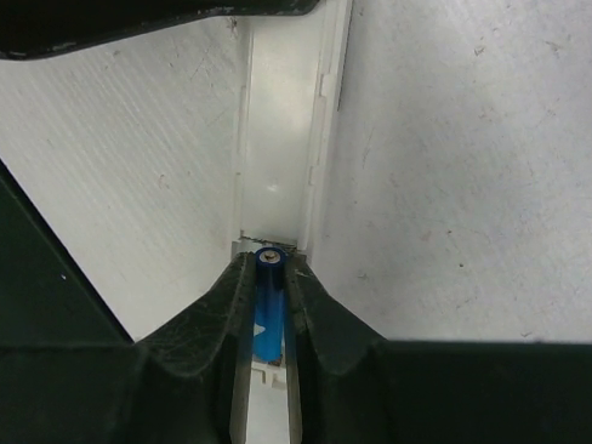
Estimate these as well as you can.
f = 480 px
| measured fingertip distance to the blue battery at <271, 257> | 0.3 in |
